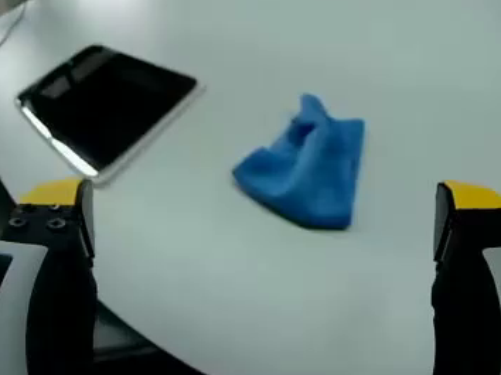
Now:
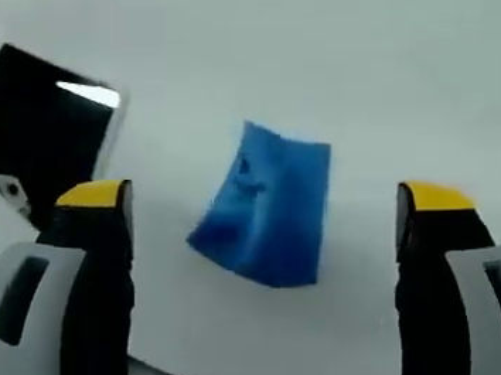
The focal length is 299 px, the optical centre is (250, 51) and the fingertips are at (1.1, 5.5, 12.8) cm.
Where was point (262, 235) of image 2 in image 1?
[304, 174]
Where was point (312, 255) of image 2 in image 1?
[347, 202]
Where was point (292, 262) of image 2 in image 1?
[328, 205]
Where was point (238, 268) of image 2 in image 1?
[277, 201]
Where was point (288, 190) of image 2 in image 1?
[329, 148]
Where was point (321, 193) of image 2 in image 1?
[357, 154]
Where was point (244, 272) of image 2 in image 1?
[281, 208]
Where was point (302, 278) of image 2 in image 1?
[336, 221]
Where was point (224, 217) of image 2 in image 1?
[271, 155]
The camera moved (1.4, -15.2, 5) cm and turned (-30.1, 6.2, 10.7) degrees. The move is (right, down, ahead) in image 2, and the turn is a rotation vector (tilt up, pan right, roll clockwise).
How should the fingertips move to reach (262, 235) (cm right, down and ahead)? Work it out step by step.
Same point in image 1: (304, 174)
Lens distortion: too large to triangulate
Depth ≈ 16.6 cm
Right of the camera ≈ 0.7 cm
Down from the camera ≈ 11.9 cm
Offset = (right, down, depth) − fingertips = (0.7, 11.9, 16.6) − (1.1, 5.5, 12.8) = (-0.4, 6.4, 3.8) cm
Is that point where the fingertips would close? no
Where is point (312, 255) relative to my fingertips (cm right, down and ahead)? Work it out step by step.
Same point in image 1: (347, 202)
Lens distortion: too large to triangulate
Depth ≈ 16.3 cm
Right of the camera ≈ 4.1 cm
Down from the camera ≈ 13.7 cm
Offset = (right, down, depth) − fingertips = (4.1, 13.7, 16.3) − (1.1, 5.5, 12.8) = (3.0, 8.2, 3.5) cm
Is that point where the fingertips would close? no
